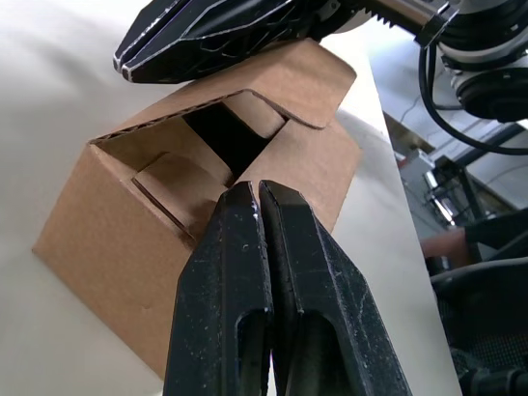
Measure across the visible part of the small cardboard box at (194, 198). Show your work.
Real size ≈ 12.4 cm
Opposite edges: (81, 299), (347, 65)
Apparent size = √((347 - 81)² + (299 - 65)²) = 354 px
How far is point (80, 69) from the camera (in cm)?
20.2
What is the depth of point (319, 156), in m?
0.140
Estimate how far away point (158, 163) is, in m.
0.110
